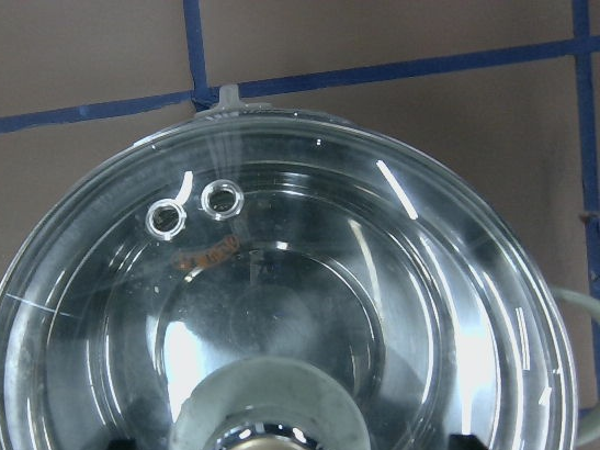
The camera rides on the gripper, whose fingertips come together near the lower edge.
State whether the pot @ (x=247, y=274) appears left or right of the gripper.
Left.
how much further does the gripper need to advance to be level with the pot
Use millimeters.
144 mm.
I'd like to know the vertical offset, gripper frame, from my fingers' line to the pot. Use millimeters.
Up: 35 mm.
